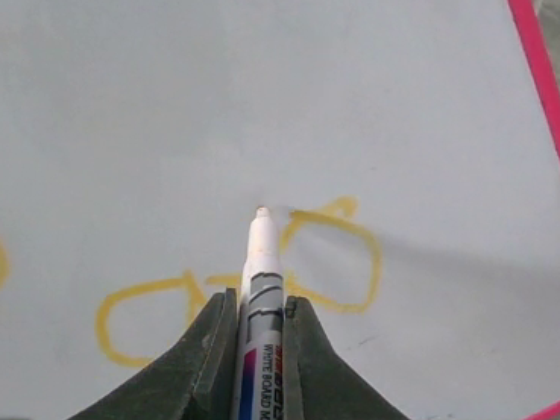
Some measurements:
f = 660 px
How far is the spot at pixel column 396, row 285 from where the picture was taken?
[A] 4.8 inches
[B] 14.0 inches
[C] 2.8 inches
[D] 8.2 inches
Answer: [D]
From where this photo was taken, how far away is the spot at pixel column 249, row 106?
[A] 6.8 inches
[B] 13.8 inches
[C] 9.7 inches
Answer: [A]
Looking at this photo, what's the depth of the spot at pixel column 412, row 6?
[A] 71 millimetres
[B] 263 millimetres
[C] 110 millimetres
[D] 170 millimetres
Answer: [D]
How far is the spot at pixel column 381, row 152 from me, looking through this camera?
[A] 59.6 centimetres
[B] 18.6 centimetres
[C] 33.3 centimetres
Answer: [B]
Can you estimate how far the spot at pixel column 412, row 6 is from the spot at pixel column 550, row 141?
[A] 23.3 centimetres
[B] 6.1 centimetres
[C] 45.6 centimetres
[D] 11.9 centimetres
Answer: [B]
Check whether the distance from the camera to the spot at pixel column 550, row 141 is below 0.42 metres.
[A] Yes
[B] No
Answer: [A]
